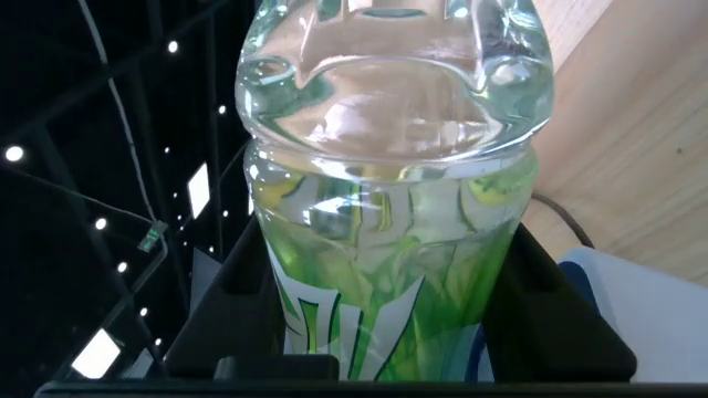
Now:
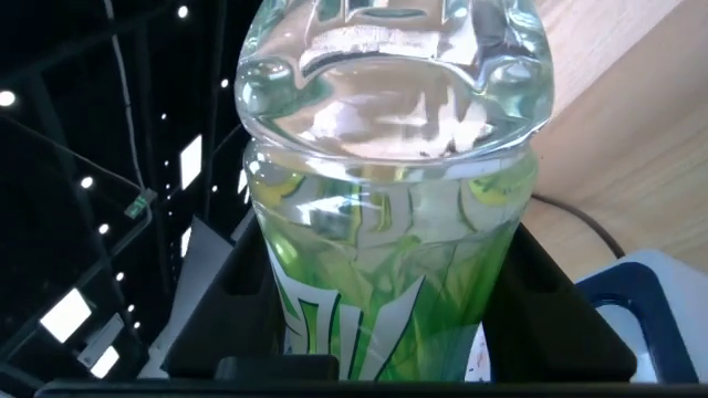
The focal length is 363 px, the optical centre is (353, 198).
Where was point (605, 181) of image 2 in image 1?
[574, 169]
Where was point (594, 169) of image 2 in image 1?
[564, 158]
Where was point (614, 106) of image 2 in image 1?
[578, 91]
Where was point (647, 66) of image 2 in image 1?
[604, 48]
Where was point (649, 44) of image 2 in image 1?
[603, 26]
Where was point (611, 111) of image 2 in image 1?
[575, 96]
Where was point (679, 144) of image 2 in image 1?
[635, 125]
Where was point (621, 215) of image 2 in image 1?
[589, 202]
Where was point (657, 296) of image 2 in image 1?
[582, 296]
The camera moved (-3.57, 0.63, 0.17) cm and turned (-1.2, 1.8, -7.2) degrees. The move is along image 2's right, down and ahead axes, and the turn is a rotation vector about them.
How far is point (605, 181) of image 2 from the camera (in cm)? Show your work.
Same point in image 1: (574, 169)
Lens distortion: small
With the camera's turn undone = (574, 169) rotated by (1.2, -1.8, 7.2) degrees = (561, 189)
Shift in x = 561 - 605 = -44 px
Pixels from centre = 561 - 353 = 208 px
Depth = (focal length * move right - pixels from centre * move ahead) / shift = (363 * (-3.57) - 208 * 0.17) / (-44) = (-1295.91 - 35.36) / (-44) = -1331.27 / (-44) = 30.3 cm
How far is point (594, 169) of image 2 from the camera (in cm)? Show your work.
Same point in image 1: (564, 158)
Lens distortion: small
With the camera's turn undone = (564, 158) rotated by (1.2, -1.8, 7.2) degrees = (553, 177)
Shift in x = 553 - 594 = -41 px
Pixels from centre = 553 - 353 = 200 px
Depth = (focal length * move right - pixels from centre * move ahead) / shift = (363 * (-3.57) - 200 * 0.17) / (-41) = (-1295.91 - 34) / (-41) = -1329.91 / (-41) = 32.4 cm
